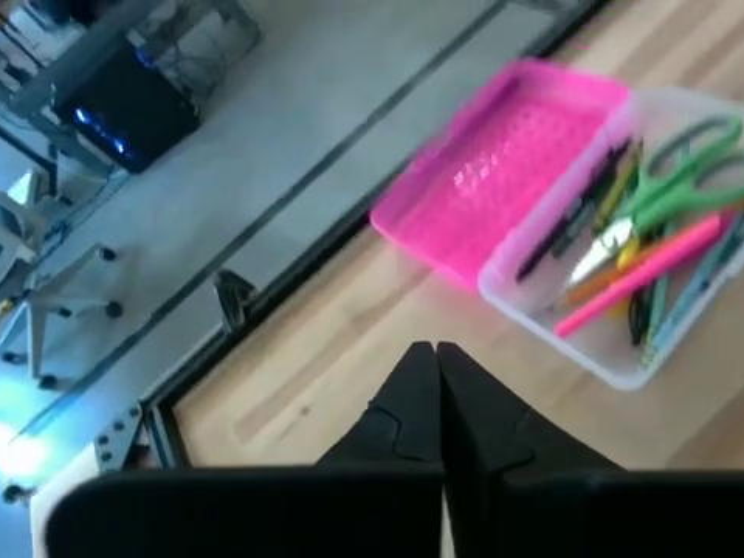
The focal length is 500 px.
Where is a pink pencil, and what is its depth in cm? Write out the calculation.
Pixel: (699, 233)
Endpoints: (555, 331), (725, 217)
Apparent size = sqrt((725 - 555)**2 + (331 - 217)**2) = 205 px
Real size ~ 13.3 cm
Depth = focal length * real size / apparent size = 500 * 13.3 / 205 = 32.4 cm
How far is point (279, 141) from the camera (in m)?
2.323
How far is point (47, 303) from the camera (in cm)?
216.5
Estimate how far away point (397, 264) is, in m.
0.460
